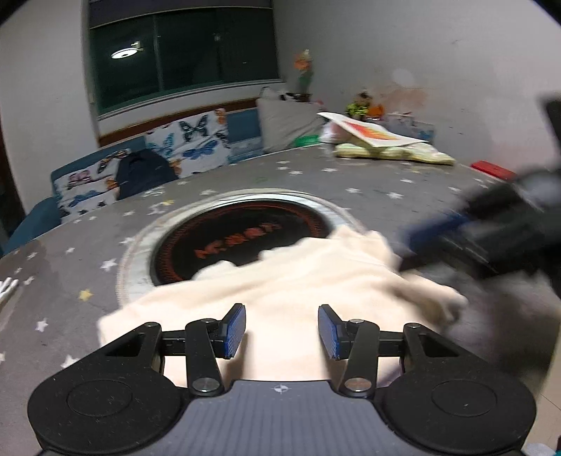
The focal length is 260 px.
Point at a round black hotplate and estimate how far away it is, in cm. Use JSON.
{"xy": [234, 232], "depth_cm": 32.5}
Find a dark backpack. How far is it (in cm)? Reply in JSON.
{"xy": [143, 170], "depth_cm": 131.9}
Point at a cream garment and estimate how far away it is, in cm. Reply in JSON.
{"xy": [345, 271], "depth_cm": 20.0}
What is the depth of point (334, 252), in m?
0.238
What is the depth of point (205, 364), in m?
0.071
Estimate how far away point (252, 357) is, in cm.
15.2
